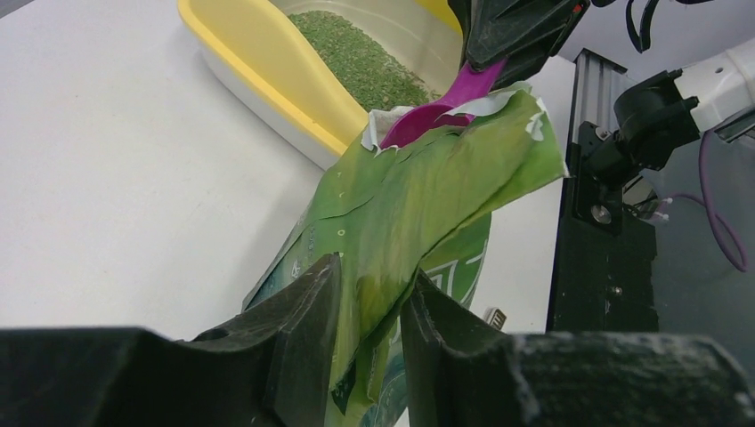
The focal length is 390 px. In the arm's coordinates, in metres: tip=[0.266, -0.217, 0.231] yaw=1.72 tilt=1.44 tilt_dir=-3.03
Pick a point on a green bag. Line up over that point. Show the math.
Green bag: pixel (404, 202)
Going straight down, the gripper lands at: (368, 265)
Offset right in the picture ~ 0.010 m
Offset up in the picture ~ 0.021 m
Picture right, in the arm's axes = (cos(yaw), sin(yaw)) = (cos(1.72), sin(1.72)) = (-0.149, 0.989)
Picture up, in the arm's axes = (-sin(yaw), cos(yaw)) = (-0.989, -0.149)
Move = offset right * picture right + offset up * picture up = 0.010 * (-0.149, 0.989) + 0.021 * (-0.989, -0.149) = (-0.022, 0.007) m
New position = tip + move = (0.266, -0.217) + (-0.022, 0.007) = (0.244, -0.210) m
Length of the move = sqrt((-0.022)**2 + 0.007**2) = 0.023 m
Lined up already (within 0.02 m)? 0.023 >= 0.02, so no
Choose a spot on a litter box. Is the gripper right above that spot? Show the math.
Litter box: pixel (263, 60)
Going straight down, the gripper lands at: (368, 265)
Offset right in the picture ~ -0.084 m
Offset up in the picture ~ 0.246 m
Picture right, in the arm's axes = (cos(yaw), sin(yaw)) = (cos(1.72), sin(1.72)) = (-0.149, 0.989)
Picture up, in the arm's axes = (-sin(yaw), cos(yaw)) = (-0.989, -0.149)
Move = offset right * picture right + offset up * picture up = -0.084 * (-0.149, 0.989) + 0.246 * (-0.989, -0.149) = (-0.231, -0.120) m
New position = tip + move = (0.266, -0.217) + (-0.231, -0.120) = (0.035, -0.337) m
Length of the move = sqrt((-0.231)**2 + (-0.120)**2) = 0.260 m
Lined up (within 0.02 m)? 0.260 >= 0.02, so no
